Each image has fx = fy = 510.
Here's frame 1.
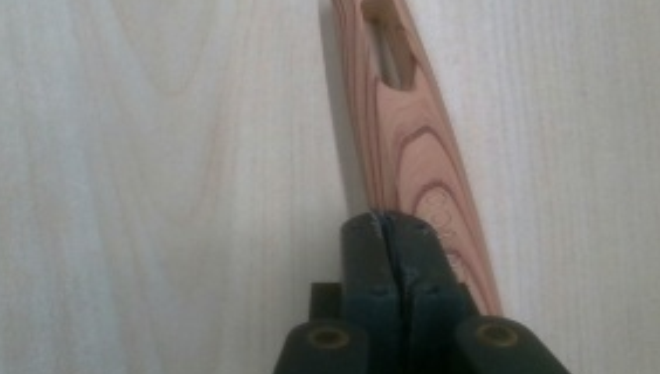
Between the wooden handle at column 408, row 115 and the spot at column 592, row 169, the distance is 6 cm.
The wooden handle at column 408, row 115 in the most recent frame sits 11 cm from the camera.
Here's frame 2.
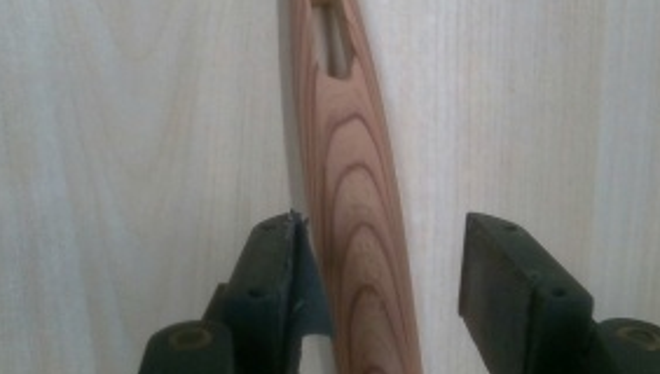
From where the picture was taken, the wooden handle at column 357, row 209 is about 12 cm away.
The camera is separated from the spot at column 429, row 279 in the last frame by 15 cm.
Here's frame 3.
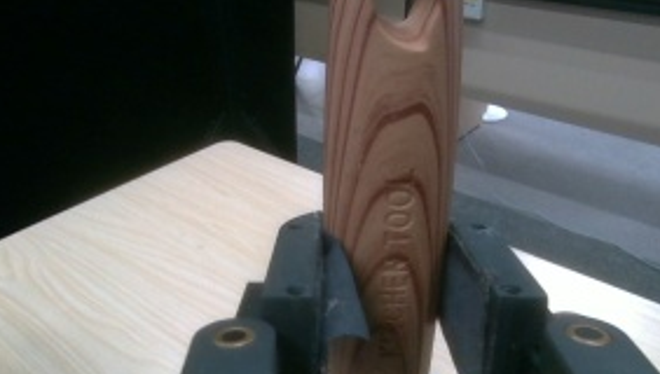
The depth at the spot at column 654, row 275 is 124 cm.
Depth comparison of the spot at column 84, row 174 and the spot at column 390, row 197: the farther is the spot at column 84, row 174.
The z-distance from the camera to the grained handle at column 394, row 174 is 9 cm.
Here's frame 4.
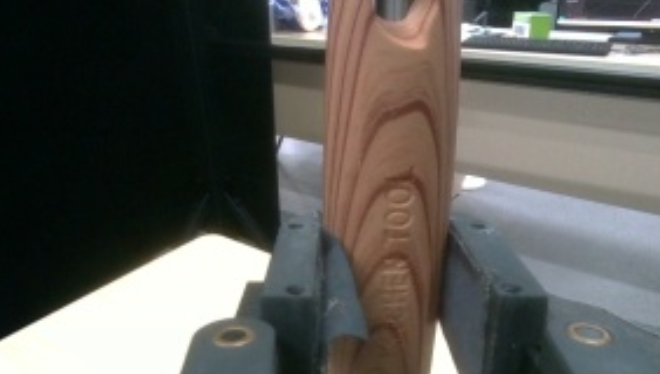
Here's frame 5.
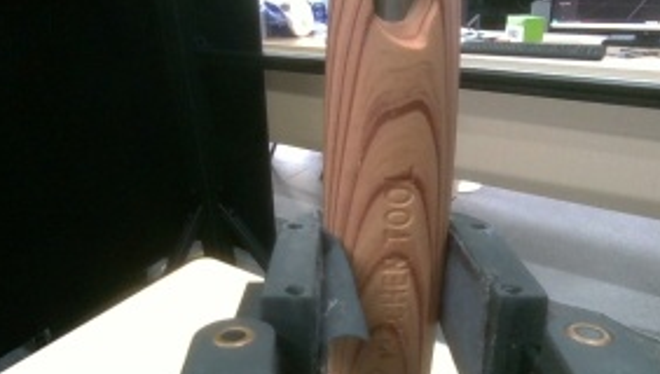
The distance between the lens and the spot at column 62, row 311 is 124 cm.
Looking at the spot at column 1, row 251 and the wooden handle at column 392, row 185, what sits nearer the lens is the wooden handle at column 392, row 185.
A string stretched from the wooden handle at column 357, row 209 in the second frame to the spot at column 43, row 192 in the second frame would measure 8 cm.
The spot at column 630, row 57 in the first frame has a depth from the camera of 13 cm.
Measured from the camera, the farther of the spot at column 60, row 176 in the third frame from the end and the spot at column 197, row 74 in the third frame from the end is the spot at column 197, row 74 in the third frame from the end.
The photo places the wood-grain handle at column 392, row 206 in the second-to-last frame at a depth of 9 cm.
